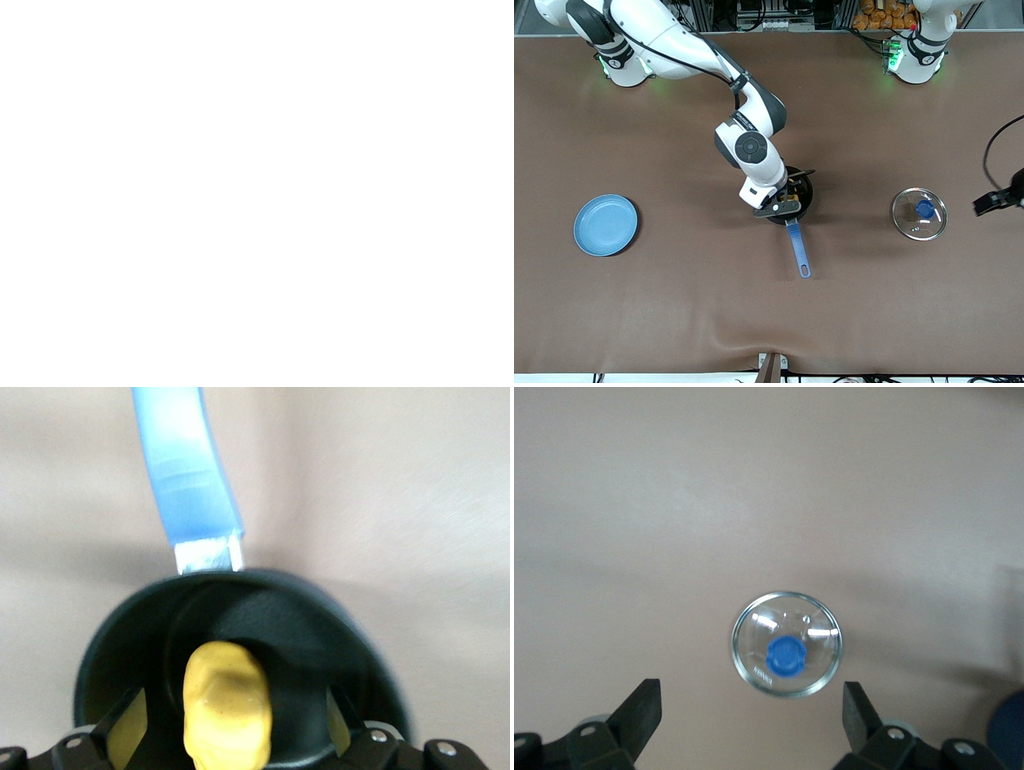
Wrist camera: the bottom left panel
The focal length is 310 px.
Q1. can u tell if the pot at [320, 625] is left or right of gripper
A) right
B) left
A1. A

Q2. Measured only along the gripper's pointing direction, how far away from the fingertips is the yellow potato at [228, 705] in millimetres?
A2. 12 millimetres

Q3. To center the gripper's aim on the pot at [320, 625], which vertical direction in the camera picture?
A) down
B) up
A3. B

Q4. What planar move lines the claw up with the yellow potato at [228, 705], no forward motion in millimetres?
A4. 6 millimetres left; 14 millimetres down

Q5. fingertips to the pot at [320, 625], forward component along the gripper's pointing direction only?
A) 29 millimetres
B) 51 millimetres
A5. B

